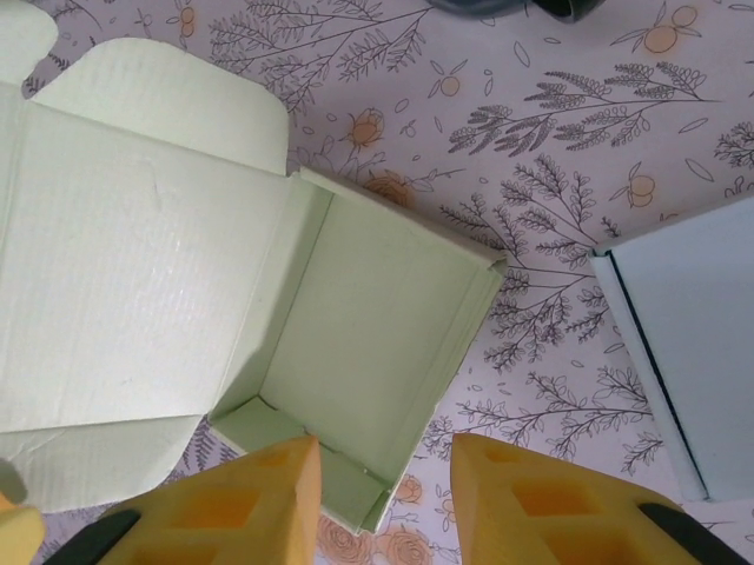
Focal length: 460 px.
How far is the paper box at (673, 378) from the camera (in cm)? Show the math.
Physical size ≈ 9.2 cm
Opposite edges: (673, 221), (673, 464)
Size in pixels = 464 - 221 = 243 px
Distance = focal length × physical size / size in pixels = 460 × 9.2 / 243 = 17.4 cm
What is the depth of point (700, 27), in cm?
18.5
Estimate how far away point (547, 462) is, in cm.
7.7
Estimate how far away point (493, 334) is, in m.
0.231
